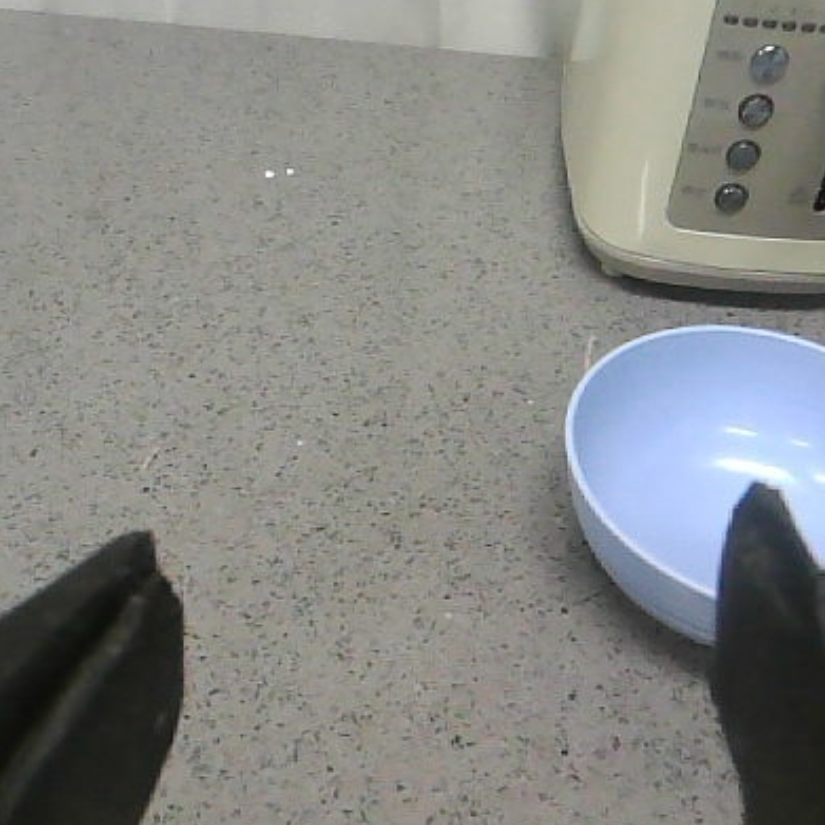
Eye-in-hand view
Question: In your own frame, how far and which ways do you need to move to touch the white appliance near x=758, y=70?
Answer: 119mm right, 44mm up and 335mm forward to get there.

